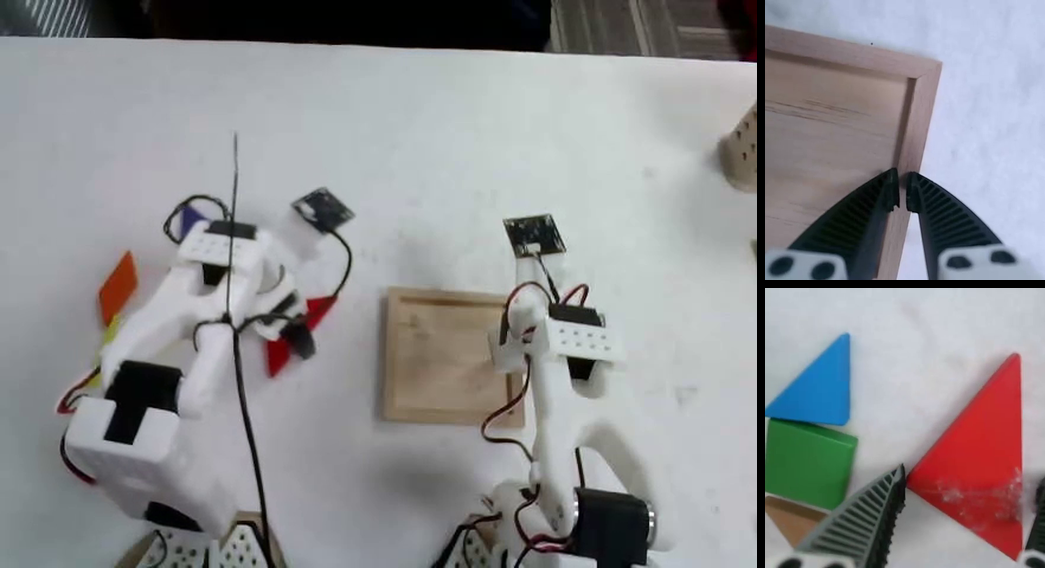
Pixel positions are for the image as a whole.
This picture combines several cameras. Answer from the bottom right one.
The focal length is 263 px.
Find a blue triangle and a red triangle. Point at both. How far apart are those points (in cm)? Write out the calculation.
Blue triangle: at (815, 387), depth ~ 9.7 cm
Red triangle: at (981, 463), depth ~ 11.0 cm
Gap across the image ~ 7.1 cm
Depth gap = 11.0 - 9.7 = 1.3 cm
Distance = sqrt(gap across the image**2 + depth gap**2) = sqrt(7.1**2 + 1.3**2) = 7.2 cm
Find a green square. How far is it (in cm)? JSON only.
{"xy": [806, 463], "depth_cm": 10.8}
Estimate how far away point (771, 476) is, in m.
0.111
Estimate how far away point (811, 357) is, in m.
0.103
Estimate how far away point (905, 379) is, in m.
0.105
